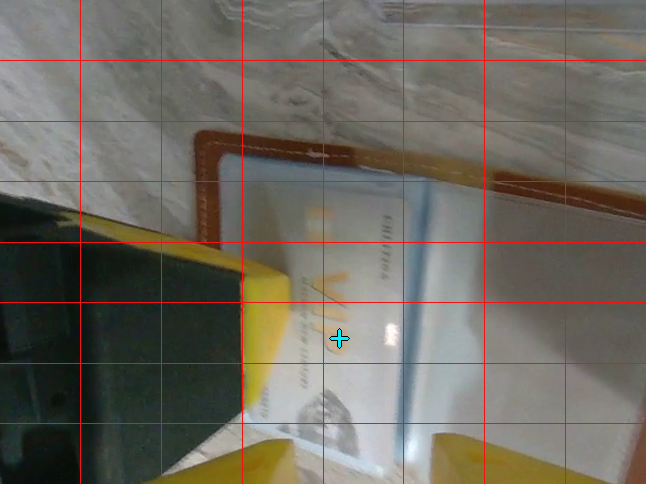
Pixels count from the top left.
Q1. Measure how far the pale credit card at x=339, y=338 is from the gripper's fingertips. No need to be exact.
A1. 6 cm.

